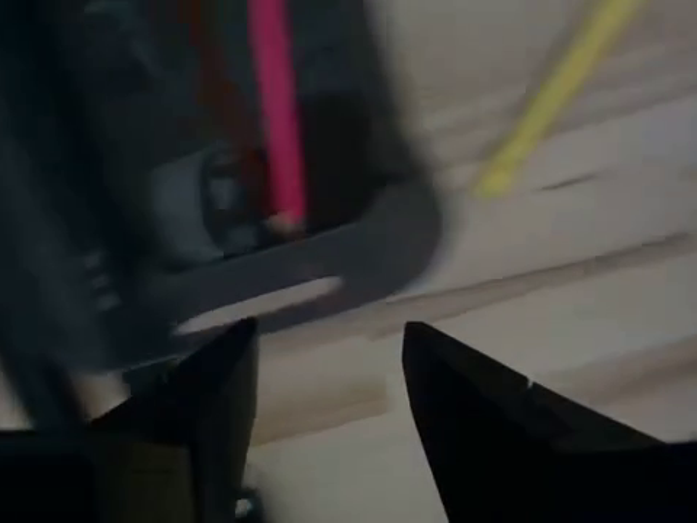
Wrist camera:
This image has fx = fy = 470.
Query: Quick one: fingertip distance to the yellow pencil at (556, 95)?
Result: 6.4 inches.
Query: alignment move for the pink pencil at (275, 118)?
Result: 0.8 inches left, 1.8 inches up.
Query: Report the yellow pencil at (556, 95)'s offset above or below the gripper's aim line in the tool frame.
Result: 2.2 inches up.
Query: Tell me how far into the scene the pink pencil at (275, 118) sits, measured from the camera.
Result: 8.2 inches.
